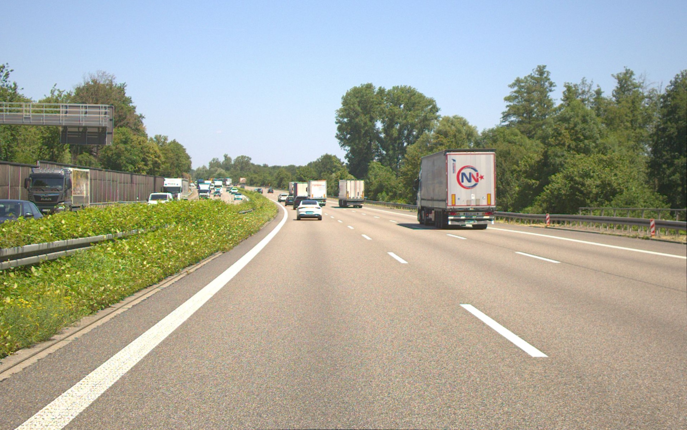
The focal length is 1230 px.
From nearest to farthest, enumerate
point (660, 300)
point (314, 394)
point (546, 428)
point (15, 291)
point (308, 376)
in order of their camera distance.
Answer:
point (546, 428), point (314, 394), point (308, 376), point (15, 291), point (660, 300)

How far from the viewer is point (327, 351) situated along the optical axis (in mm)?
12558

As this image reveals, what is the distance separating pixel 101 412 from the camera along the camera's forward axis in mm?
8869

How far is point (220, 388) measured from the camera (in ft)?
32.3

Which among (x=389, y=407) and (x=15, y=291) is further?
(x=15, y=291)

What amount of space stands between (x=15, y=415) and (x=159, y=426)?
1.13m

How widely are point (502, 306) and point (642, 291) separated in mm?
3977

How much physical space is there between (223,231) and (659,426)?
29338mm

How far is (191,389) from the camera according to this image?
9.89 m

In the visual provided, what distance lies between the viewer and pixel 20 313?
12.5 m

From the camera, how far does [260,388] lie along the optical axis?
32.9 feet

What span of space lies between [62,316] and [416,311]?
5.36 m

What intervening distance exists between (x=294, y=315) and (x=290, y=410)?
23.1 ft

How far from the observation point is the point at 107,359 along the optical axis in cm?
1160

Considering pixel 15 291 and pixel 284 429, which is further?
pixel 15 291

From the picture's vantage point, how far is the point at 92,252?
21373 mm

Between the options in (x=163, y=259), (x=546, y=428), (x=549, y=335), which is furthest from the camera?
(x=163, y=259)

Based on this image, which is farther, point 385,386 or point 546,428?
point 385,386

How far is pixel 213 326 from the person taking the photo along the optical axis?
14.7m

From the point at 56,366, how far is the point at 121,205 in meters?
18.5

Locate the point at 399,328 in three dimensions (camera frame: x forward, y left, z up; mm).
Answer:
(14597, -693, -1387)

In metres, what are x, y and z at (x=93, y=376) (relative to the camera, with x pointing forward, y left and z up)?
(10.54, 2.12, -1.41)

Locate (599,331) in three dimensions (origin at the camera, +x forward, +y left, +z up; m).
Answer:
(14.30, -3.01, -1.40)
